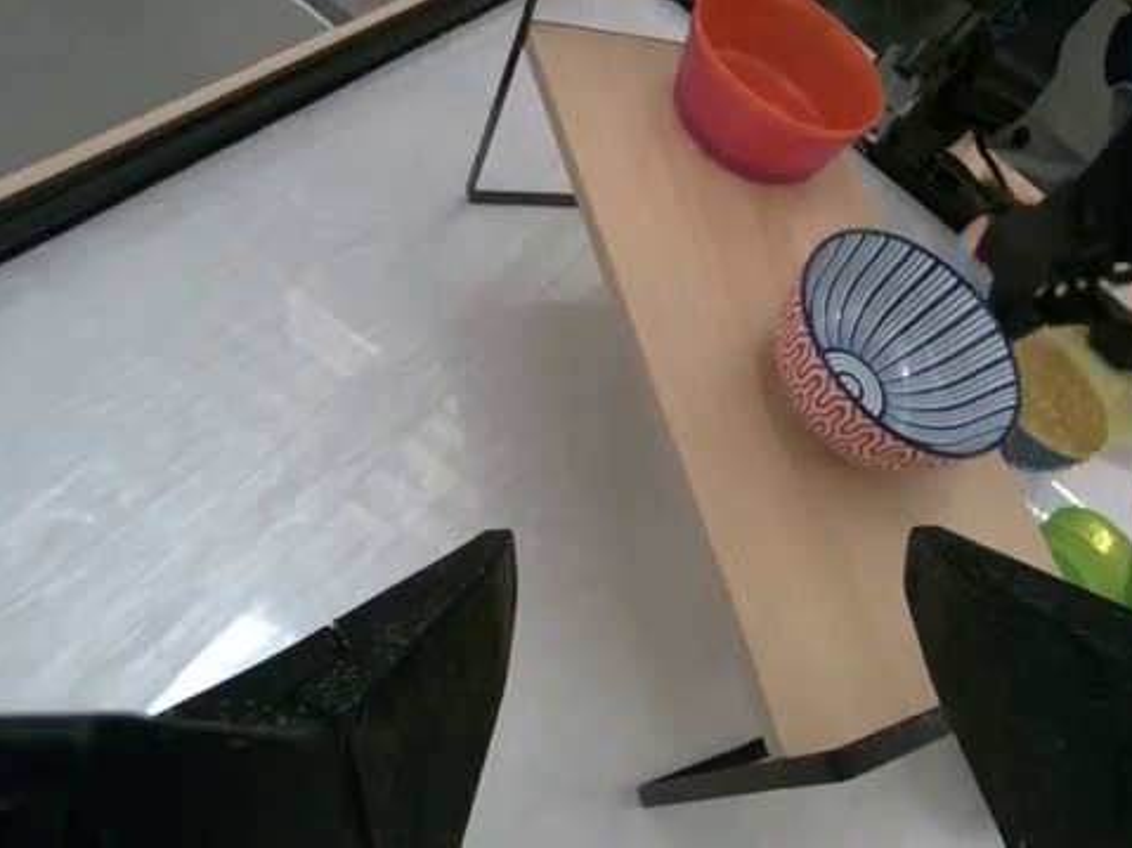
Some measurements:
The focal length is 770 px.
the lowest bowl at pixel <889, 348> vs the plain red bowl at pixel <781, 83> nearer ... the lowest bowl
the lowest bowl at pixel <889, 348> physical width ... 11.3 centimetres
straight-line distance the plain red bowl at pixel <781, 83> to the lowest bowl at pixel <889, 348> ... 18.5 centimetres
